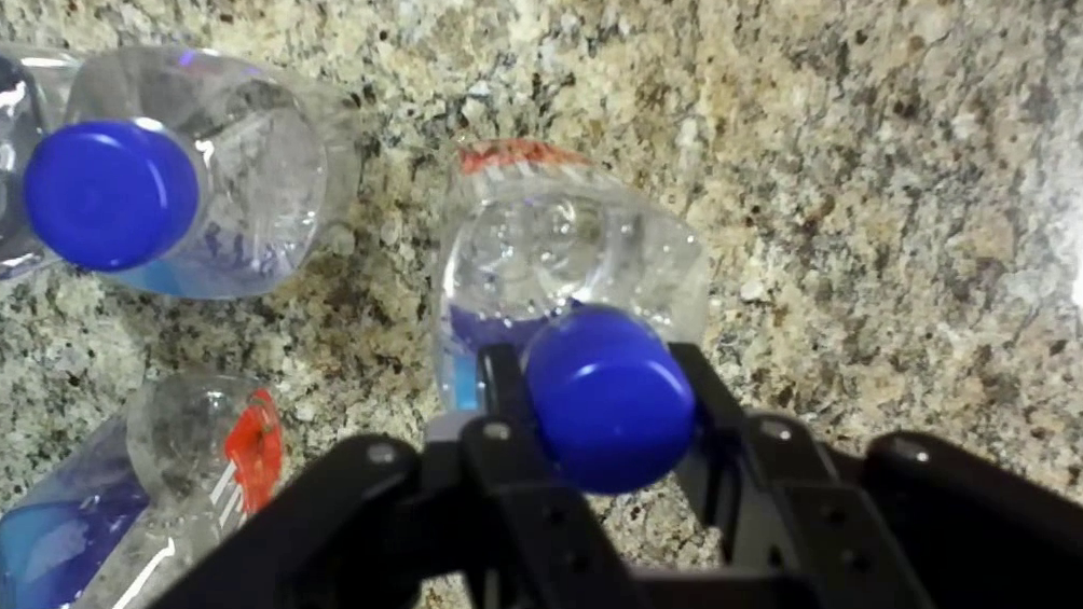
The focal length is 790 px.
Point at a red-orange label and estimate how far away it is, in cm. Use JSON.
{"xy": [254, 440], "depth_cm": 30.7}
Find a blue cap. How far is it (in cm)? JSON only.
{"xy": [109, 170], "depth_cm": 15.3}
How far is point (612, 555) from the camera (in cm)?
9.0
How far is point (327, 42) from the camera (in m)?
0.318
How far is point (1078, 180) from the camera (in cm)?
33.2
